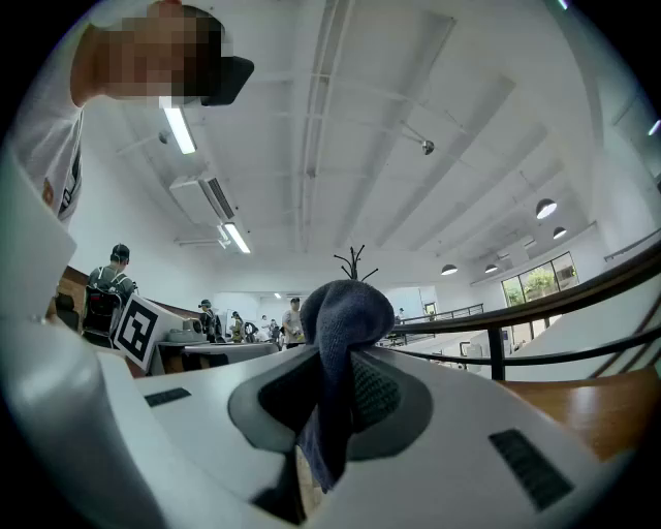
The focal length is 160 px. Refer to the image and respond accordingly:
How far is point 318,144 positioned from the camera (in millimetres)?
2434

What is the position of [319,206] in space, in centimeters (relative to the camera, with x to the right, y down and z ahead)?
(-35.4, -165.8, 410.0)

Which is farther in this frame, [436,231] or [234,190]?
[436,231]

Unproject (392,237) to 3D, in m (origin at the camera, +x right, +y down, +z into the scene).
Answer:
(2.204, -1.082, 5.446)

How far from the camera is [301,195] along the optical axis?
3580 mm

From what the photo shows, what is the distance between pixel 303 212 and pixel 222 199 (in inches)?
79.23

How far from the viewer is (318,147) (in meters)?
2.483

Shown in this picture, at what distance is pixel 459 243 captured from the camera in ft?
17.841

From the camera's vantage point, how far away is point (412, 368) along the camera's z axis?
0.064m

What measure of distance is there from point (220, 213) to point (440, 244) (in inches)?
293.24

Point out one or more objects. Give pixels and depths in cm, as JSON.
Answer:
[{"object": "dark blue cloth", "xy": [344, 309], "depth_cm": 9.9}]

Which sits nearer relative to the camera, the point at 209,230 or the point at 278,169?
the point at 278,169

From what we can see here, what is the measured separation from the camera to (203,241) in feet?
12.206

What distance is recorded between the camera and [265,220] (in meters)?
4.278

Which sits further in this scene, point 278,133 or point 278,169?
point 278,169

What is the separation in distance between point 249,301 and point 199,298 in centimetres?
185.7

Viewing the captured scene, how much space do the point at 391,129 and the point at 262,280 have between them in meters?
5.849

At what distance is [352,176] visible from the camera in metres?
3.349
